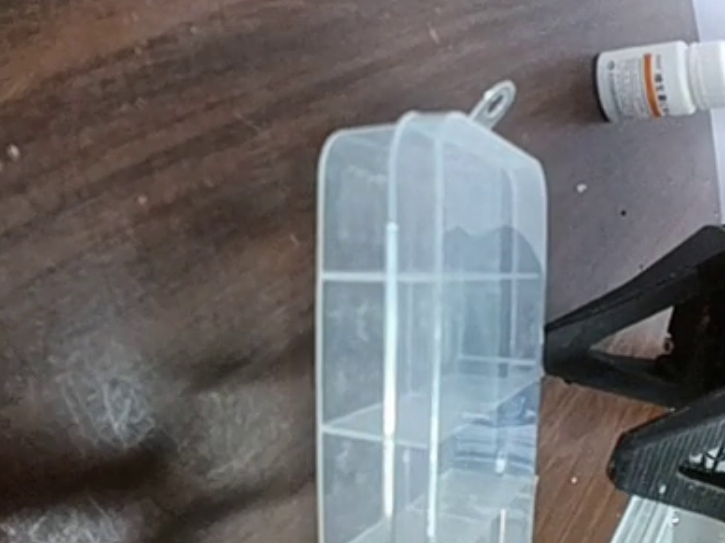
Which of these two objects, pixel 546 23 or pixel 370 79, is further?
pixel 546 23

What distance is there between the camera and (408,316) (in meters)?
0.088

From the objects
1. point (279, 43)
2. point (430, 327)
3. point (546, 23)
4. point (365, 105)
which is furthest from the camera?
point (546, 23)

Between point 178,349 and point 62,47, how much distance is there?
52 mm

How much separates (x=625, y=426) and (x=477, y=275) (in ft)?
0.679

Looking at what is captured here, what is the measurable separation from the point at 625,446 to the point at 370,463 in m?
0.069

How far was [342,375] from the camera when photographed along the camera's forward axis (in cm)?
9.6

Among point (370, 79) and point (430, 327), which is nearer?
point (430, 327)

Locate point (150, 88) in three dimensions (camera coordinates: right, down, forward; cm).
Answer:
(-3.5, -3.0, 9.6)

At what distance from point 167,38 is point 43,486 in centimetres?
7.4

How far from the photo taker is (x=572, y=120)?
0.757 ft

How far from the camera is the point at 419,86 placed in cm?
15.3

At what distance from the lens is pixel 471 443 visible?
0.406 ft

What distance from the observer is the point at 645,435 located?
0.416 ft

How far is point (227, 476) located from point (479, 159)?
0.255 feet

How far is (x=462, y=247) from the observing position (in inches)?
4.83

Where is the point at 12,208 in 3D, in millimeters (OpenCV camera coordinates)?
(-50, -9, 80)

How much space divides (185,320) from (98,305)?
0.017m

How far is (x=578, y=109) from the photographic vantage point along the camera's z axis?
23.7 cm

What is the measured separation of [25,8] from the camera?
0.257 ft

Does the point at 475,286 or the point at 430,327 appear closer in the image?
the point at 430,327

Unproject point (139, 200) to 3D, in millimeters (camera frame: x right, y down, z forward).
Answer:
(-36, -11, 96)

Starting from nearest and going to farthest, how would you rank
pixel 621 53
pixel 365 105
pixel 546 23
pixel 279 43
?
1. pixel 279 43
2. pixel 365 105
3. pixel 546 23
4. pixel 621 53
